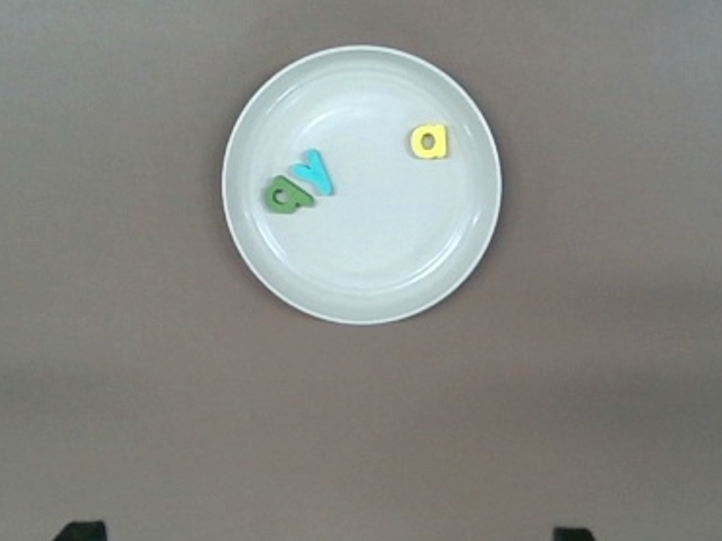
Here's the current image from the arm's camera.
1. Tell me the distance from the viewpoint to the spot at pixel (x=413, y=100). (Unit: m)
0.538 metres.
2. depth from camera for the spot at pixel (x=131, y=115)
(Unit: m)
0.553 metres.
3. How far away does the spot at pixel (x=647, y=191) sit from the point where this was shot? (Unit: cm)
55.4 centimetres.
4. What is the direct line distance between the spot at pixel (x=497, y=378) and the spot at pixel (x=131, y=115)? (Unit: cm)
34.0 centimetres.
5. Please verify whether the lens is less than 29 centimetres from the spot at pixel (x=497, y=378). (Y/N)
N.
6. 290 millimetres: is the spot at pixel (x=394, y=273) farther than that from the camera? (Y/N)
Y.
